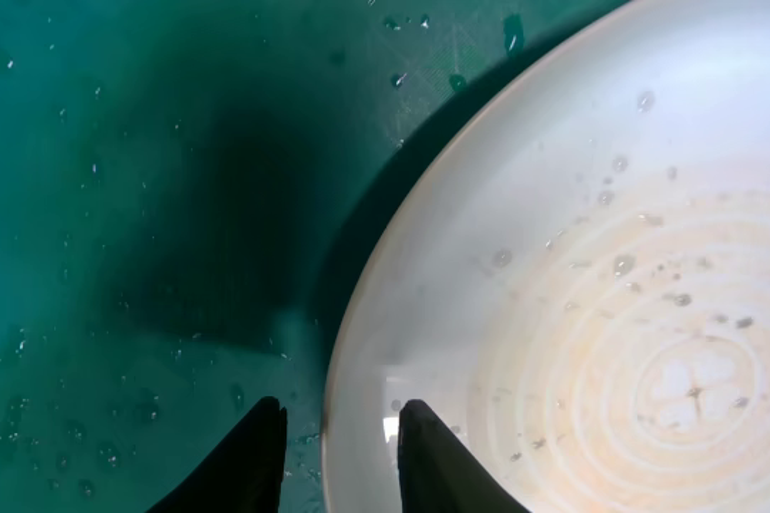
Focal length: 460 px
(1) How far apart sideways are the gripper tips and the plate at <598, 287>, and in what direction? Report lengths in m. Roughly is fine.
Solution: right by 0.06 m
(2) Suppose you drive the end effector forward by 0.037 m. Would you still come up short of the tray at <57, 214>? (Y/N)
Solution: N
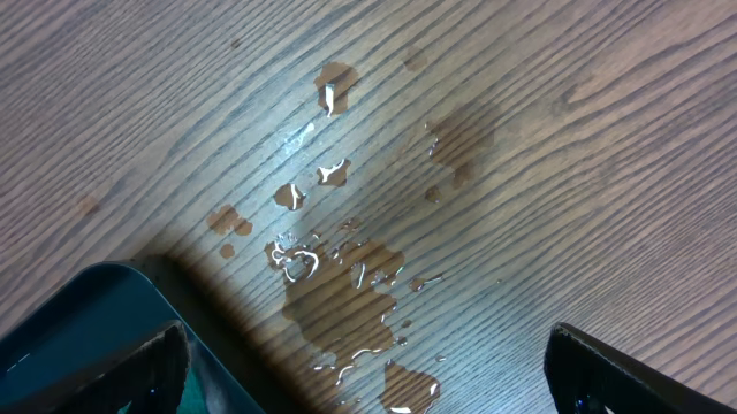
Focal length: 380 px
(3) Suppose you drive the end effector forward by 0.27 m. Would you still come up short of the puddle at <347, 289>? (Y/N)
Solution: N
